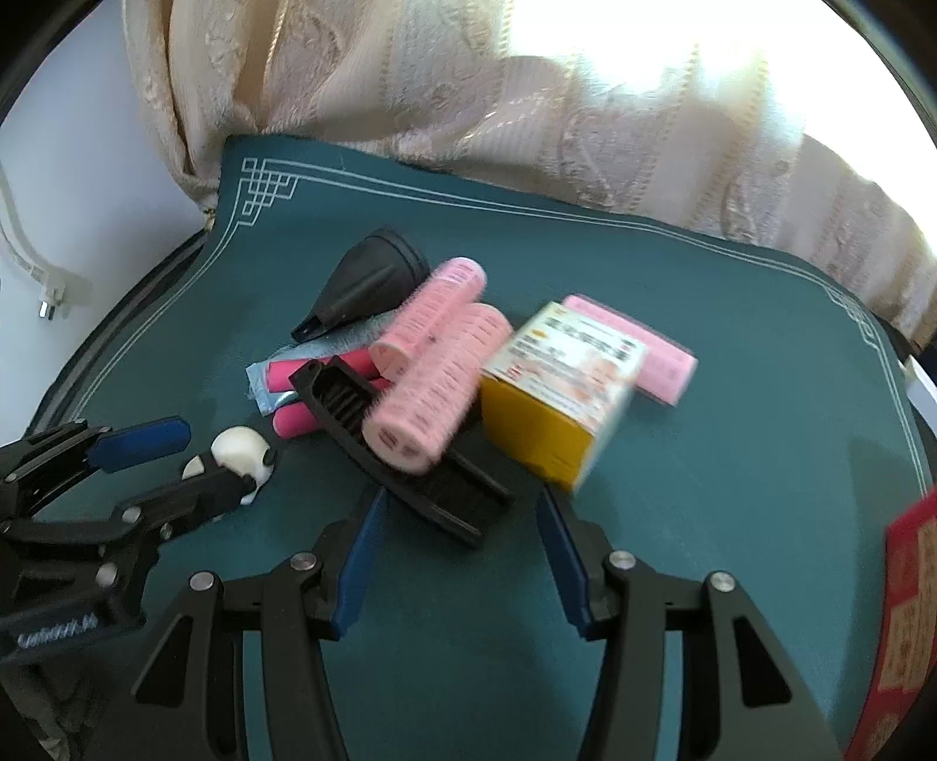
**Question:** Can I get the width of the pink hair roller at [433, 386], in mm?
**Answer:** approximately 24 mm

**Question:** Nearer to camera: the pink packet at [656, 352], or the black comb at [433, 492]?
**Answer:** the black comb

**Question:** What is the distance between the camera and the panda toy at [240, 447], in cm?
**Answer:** approximately 12.7 cm

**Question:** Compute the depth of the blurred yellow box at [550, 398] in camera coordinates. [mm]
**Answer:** approximately 107 mm

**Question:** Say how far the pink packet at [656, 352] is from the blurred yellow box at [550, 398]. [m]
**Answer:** approximately 0.073 m

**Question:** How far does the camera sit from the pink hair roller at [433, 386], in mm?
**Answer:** approximately 109 mm

